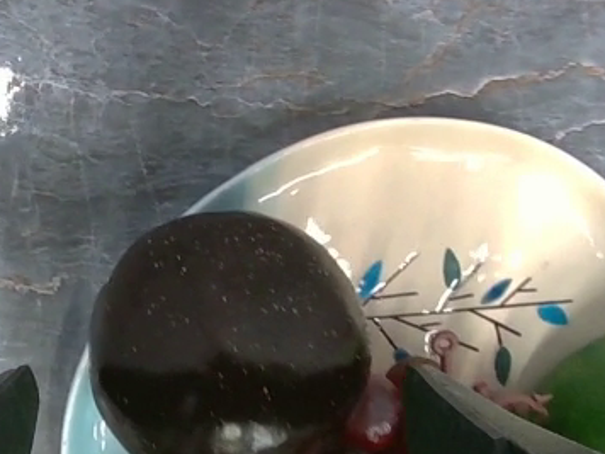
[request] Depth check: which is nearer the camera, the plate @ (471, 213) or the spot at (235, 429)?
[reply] the spot at (235, 429)
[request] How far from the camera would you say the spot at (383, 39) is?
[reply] around 196 millimetres
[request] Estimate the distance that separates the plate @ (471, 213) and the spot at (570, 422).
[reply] around 67 millimetres
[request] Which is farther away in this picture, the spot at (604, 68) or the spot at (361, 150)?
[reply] the spot at (604, 68)
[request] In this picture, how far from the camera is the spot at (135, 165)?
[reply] around 182 millimetres
